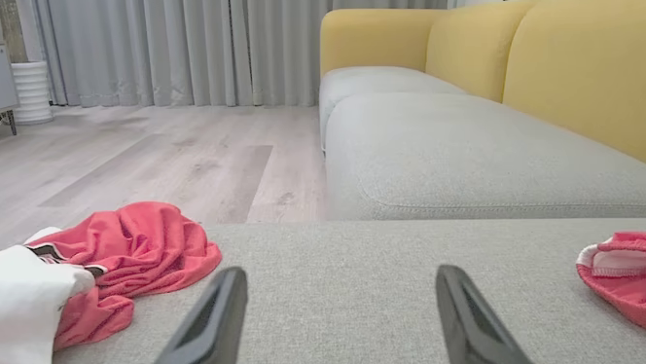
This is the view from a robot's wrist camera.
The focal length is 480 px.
**Point column 227, row 257 is how far from the camera?**
16.3 inches

**Where along the depth axis is point column 501, row 145, counting from the camera?**
34.0 inches

**When you look at this photo, can you tell me which of the two, point column 400, row 43 or point column 574, row 1, is positioned farther away from the camera that took it?**
point column 400, row 43

**Report the depth value at point column 628, row 103.**
38.9 inches

**Depth estimate for point column 571, row 137, please.**
39.2 inches

**How far off is point column 587, row 342 from whoever took this picture?**
10.9 inches

**Calculate the distance from point column 227, row 257 to point column 628, row 103.**
37.5 inches

